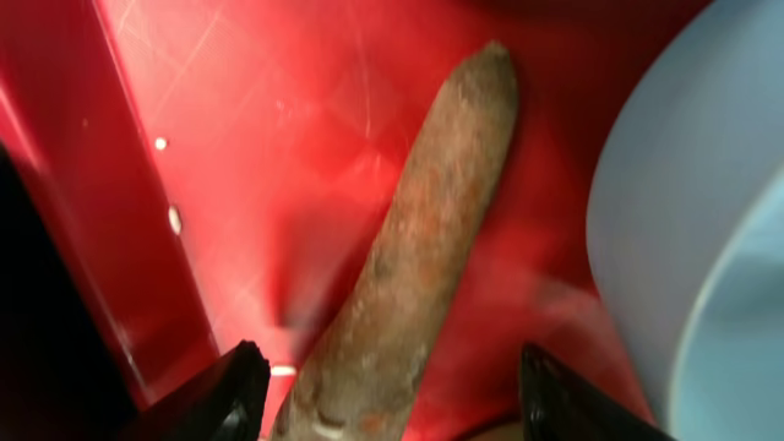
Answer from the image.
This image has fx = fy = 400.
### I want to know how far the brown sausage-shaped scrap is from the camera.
3.2 inches

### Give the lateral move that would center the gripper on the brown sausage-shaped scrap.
0.3 inches to the left

